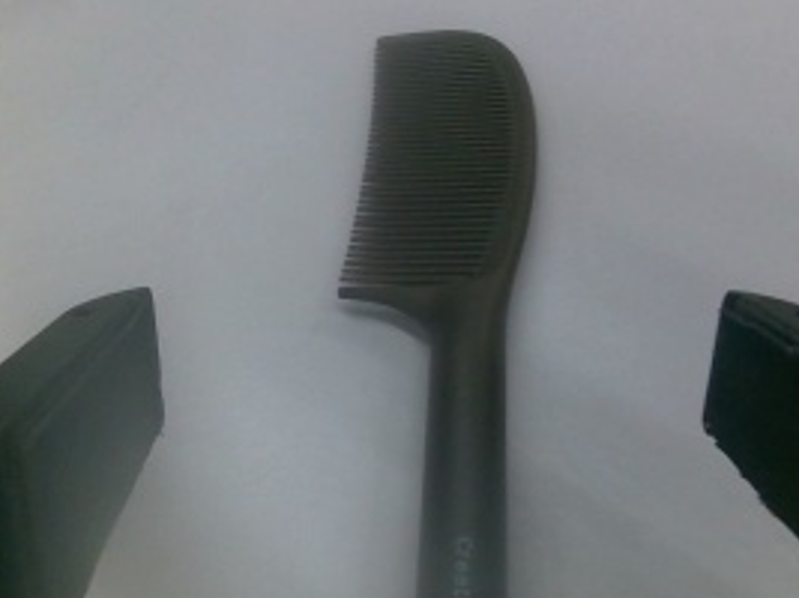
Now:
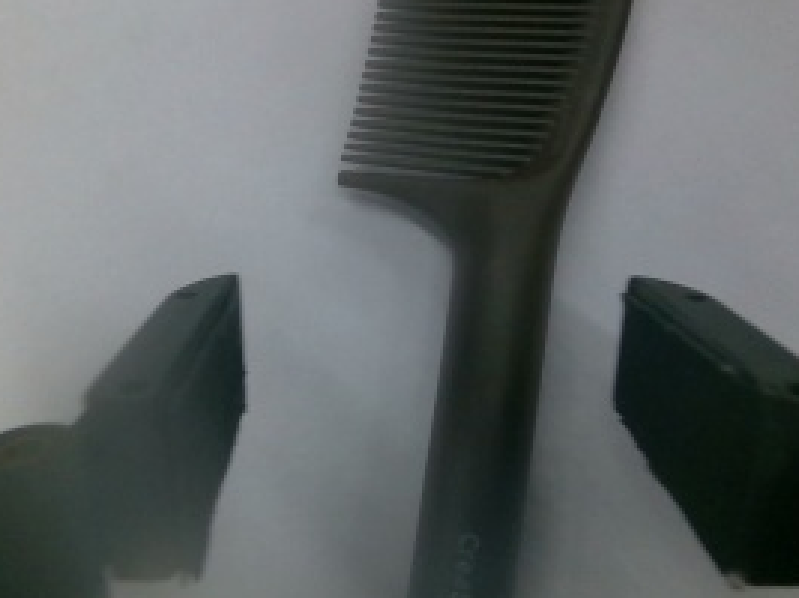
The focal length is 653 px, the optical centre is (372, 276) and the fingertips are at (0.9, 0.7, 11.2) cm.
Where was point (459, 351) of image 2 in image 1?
[442, 414]
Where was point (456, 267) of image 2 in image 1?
[432, 354]
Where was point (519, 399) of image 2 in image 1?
[494, 448]
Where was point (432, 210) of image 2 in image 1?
[409, 309]
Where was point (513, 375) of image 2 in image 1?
[485, 428]
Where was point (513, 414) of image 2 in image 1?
[491, 459]
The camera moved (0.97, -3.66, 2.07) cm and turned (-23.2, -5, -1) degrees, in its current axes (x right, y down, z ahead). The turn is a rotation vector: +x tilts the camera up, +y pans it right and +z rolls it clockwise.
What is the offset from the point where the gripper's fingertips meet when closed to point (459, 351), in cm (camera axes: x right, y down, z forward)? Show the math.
In image 1: (442, 414)
Lens distortion: small
With the camera's turn undone = (442, 414) rotated by (23.2, 5, 1) degrees = (501, 148)
Disparity in y = 148 - 351 = -203 px
Pixels from centre = 148 - 276 = -128 px
Depth = (focal length · move down - pixels from centre · move ahead) / disparity = (653 · (-3.66) - (-128) · 2.07) / (-203) = (-2389.98 - (-264.96)) / (-203) = -2125.02 / (-203) = 10.5 cm
Right of the camera = (x - centre x) · depth / focal length = (459 - 372) · 10.5 / 653 = 1.4 cm
Down from the camera = (y - centre y) · depth / focal length = (351 - 276) · 10.5 / 653 = 1.2 cm
Offset = (right, down, depth) - fingertips = (1.4, 1.2, 10.5) - (0.9, 0.7, 11.2) = (0.5, 0.5, -0.7) cm
Between the fingers? yes
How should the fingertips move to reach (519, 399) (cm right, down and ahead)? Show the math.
In image 1: (494, 448)
Lens distortion: small
With the camera's turn undone = (494, 448) rotated by (23.2, 5, 1) degrees = (551, 182)
Disparity in y = 182 - 399 = -217 px
Pixels from centre = 182 - 276 = -94 px
Depth = (focal length · move down - pixels from centre · move ahead) / disparity = (653 · (-3.66) - (-94) · 2.07) / (-217) = (-2389.98 - (-194.58)) / (-217) = -2195.4 / (-217) = 10.1 cm
Right of the camera = (x - centre x) · depth / focal length = (519 - 372) · 10.1 / 653 = 2.3 cm
Down from the camera = (y - centre y) · depth / focal length = (399 - 276) · 10.1 / 653 = 1.9 cm
Offset = (right, down, depth) - fingertips = (2.3, 1.9, 10.1) - (0.9, 0.7, 11.2) = (1.4, 1.2, -1.1) cm
Between the fingers? yes
